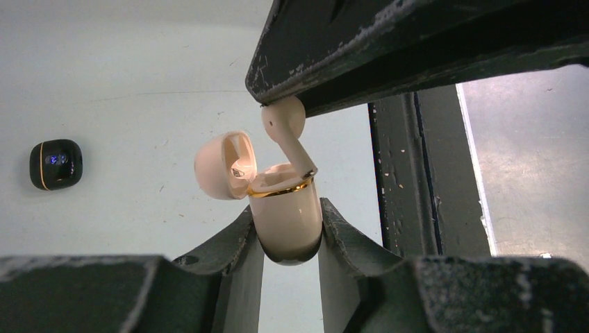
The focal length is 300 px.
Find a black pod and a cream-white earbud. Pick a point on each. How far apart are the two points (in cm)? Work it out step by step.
Black pod: at (55, 155), depth ≈ 30.3 cm
Cream-white earbud: at (283, 114), depth ≈ 9.4 cm
Offset in the image plane ≈ 24.2 cm
Depth offset = 30.3 - 9.4 = 20.9 cm
Distance = sqrt(offset in the image plane^2 + depth offset^2) = sqrt(24.2^2 + 20.9^2) = 32.0 cm
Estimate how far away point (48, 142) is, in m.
0.309
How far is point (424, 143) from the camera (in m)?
0.369
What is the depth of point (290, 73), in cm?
7.9
